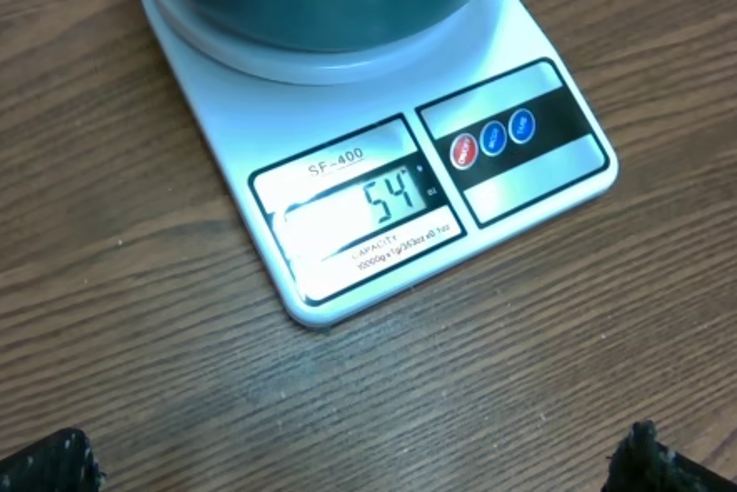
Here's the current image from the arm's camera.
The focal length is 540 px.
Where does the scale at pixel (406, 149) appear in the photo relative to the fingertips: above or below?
above
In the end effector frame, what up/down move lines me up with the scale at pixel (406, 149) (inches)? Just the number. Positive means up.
0.8
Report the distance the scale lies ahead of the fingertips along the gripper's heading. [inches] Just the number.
5.5
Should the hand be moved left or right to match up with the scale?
right
